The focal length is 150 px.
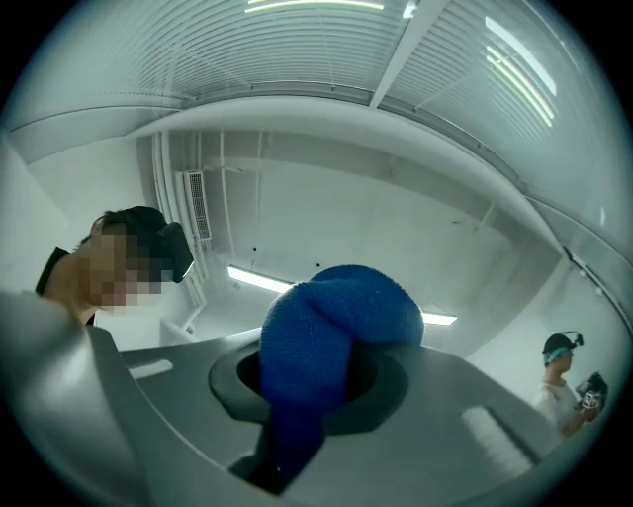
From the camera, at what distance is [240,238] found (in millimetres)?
1992

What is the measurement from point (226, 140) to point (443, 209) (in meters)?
2.595

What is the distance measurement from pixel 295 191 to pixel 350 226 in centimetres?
72.6

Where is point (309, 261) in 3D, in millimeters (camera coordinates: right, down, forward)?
(-105, 176, 1986)

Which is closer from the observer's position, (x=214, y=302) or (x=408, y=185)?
(x=408, y=185)

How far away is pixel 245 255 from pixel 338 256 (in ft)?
4.524

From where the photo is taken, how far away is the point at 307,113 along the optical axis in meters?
0.688

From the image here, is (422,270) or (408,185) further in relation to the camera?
(422,270)

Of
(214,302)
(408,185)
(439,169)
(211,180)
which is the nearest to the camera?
(439,169)

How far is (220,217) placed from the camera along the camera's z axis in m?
1.868

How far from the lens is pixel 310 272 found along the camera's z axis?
207.4 centimetres

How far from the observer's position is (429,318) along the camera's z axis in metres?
1.446

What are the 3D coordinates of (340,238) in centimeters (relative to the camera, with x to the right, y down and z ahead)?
(28.3, -12.6, 175.0)

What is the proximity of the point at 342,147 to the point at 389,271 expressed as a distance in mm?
1581

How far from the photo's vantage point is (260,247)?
200.4 cm

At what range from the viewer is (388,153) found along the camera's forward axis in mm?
1220

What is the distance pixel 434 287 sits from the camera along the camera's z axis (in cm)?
182.7
